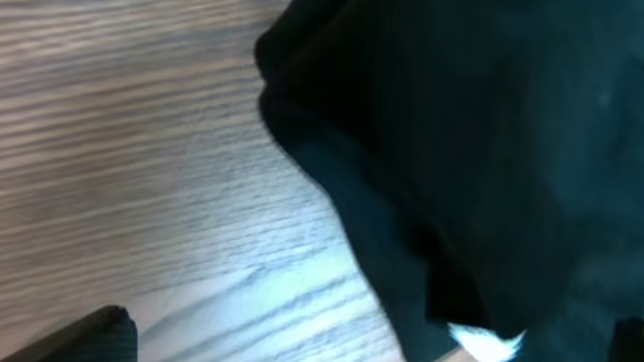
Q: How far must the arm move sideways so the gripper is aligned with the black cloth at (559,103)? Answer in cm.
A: right by 7.0 cm
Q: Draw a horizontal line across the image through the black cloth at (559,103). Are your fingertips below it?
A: yes
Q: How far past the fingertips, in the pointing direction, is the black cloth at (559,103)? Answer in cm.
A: around 10.8 cm
